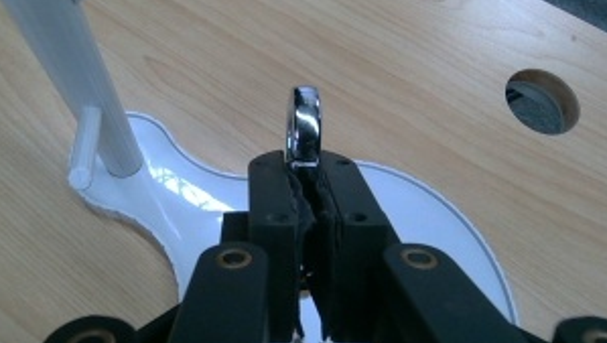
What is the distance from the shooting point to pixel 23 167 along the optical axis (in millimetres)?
233

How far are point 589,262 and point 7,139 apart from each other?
341 millimetres

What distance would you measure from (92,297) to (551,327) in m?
0.242

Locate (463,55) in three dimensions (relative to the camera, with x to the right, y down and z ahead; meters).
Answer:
(0.108, -0.079, 0.309)

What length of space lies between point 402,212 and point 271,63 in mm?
124

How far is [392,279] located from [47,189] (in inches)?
8.80

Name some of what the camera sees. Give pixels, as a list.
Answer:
- shiny metal ring [303,126]

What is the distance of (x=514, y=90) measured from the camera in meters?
0.313

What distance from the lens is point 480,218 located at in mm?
267

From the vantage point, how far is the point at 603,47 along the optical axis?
33.2 centimetres

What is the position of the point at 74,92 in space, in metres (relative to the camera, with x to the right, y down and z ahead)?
(-0.083, -0.029, 0.151)

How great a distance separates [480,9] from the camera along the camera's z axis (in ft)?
1.073

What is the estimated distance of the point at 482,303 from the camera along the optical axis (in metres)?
0.064

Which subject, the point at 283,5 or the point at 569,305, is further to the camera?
the point at 283,5

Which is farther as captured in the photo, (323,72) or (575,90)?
(575,90)

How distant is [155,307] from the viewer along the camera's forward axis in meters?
0.220

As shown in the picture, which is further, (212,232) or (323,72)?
(323,72)

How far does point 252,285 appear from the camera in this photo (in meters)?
0.066
